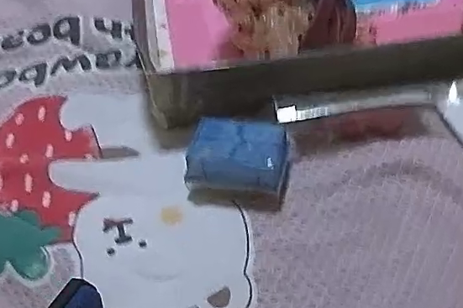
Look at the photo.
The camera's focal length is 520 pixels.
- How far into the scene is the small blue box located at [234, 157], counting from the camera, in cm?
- 22.5 cm.
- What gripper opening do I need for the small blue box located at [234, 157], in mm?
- 45 mm.
